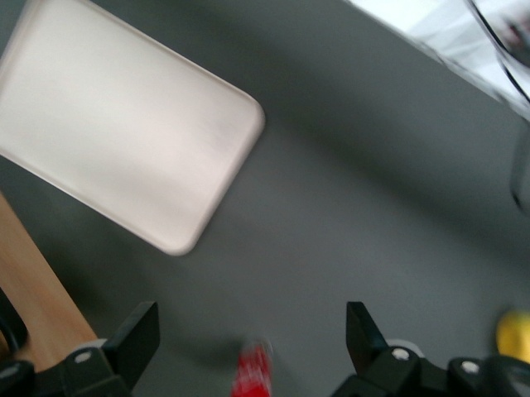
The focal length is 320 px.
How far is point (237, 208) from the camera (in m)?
0.497
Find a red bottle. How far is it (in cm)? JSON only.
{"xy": [253, 373], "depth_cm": 41.8}
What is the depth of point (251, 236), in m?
0.500
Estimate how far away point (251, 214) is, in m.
0.497
